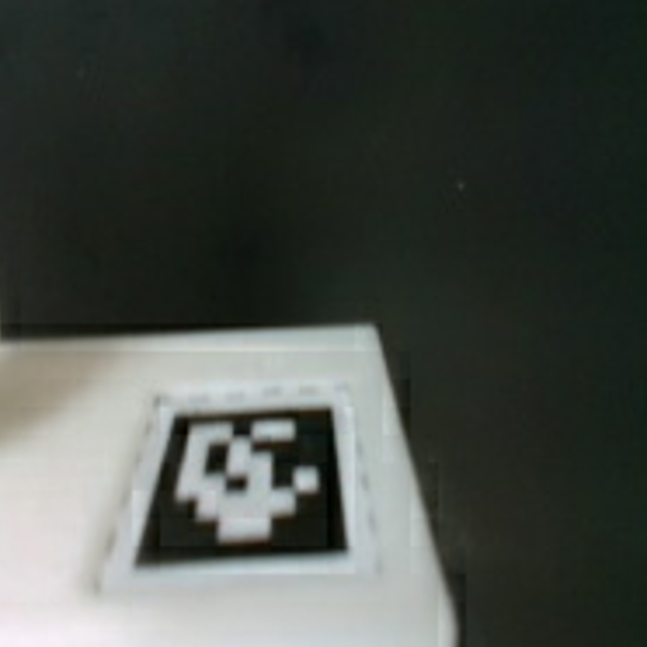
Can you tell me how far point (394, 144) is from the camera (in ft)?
0.410

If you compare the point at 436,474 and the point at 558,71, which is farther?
the point at 436,474

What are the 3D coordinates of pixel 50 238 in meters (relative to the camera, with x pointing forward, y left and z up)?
(0.125, 0.063, 0.011)

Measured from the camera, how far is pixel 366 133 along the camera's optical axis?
12.4 centimetres

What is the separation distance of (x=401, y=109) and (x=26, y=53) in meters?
0.082

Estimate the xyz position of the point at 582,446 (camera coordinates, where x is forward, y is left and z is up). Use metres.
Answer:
(0.145, -0.067, -0.018)

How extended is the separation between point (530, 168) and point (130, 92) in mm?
91

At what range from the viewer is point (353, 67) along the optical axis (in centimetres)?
12.1

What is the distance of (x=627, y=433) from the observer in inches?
5.71

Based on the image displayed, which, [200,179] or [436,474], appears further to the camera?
[436,474]

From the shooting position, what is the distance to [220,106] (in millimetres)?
121

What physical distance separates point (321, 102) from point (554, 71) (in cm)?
5.2

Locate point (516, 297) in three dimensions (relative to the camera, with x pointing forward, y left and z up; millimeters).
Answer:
(135, -47, 4)

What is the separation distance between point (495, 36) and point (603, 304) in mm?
47

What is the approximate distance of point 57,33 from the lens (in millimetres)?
116

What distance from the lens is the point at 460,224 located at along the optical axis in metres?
0.130

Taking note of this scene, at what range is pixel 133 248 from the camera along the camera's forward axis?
0.127 metres

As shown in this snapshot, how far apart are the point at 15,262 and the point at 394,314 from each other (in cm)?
9.0

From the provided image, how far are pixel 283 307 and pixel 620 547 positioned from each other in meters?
0.100

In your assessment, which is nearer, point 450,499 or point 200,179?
point 200,179

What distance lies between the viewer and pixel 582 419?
0.143m
